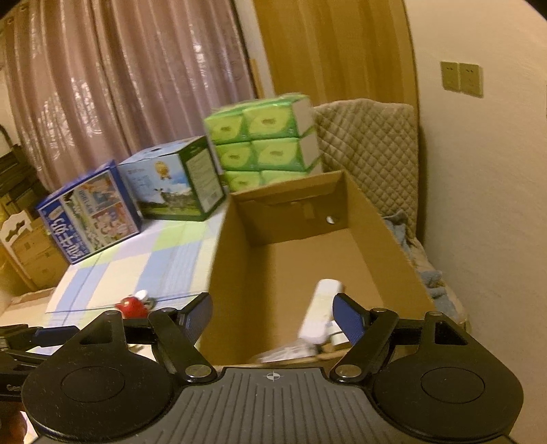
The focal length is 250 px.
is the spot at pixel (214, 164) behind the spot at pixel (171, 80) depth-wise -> no
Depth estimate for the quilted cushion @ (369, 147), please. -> 72.6 cm
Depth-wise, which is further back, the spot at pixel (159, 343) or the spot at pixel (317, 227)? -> the spot at pixel (317, 227)
